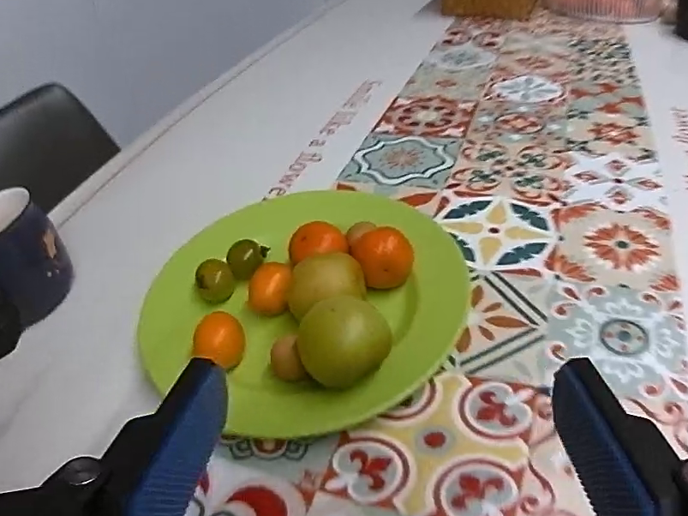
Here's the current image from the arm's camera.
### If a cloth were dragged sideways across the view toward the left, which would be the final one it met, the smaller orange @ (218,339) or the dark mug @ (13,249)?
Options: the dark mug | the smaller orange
the dark mug

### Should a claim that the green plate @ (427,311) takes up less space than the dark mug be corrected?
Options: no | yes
yes

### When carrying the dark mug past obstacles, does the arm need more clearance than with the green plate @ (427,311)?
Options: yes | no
no

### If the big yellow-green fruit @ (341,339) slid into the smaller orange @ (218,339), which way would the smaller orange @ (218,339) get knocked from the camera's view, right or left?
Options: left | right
left

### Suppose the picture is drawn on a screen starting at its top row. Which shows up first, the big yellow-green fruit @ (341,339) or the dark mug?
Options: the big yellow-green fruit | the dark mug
the dark mug

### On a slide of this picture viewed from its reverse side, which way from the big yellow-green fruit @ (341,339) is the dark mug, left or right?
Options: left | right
right

